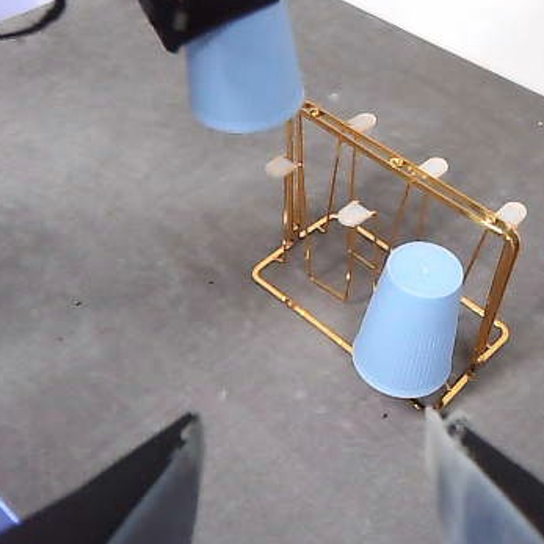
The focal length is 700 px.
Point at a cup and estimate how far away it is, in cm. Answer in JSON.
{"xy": [405, 342], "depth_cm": 51.8}
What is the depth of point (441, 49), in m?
0.965
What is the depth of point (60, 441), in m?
0.556
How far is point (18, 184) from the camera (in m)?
0.735
